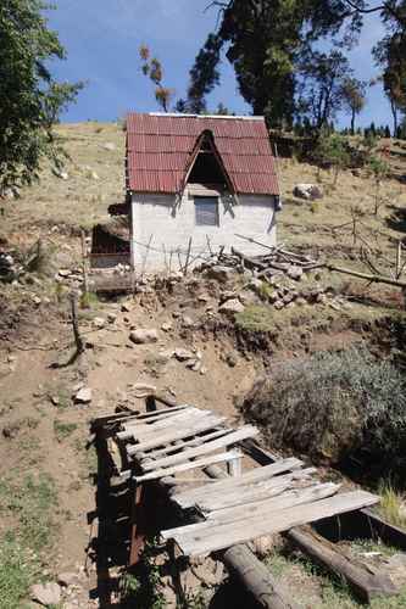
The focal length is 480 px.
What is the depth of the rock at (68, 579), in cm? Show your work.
Edge pixels: (57, 579), (77, 579)
True size: about 31.5 cm
Size in pixels = 77 - 57 = 20 px
Depth = focal length * true size / size in pixels = 480 * 31.5 / 20 = 756.0 cm
